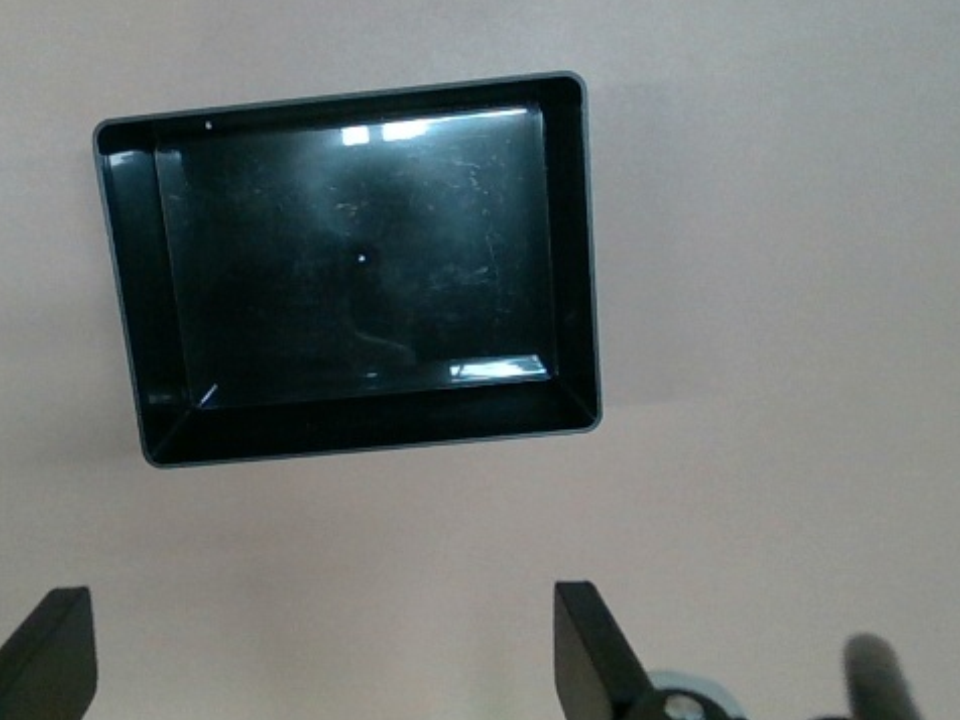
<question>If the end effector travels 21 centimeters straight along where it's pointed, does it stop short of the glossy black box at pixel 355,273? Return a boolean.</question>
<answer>True</answer>
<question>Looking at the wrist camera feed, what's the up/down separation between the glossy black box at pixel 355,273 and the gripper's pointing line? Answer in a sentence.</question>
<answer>Move 3.9 centimeters up.</answer>
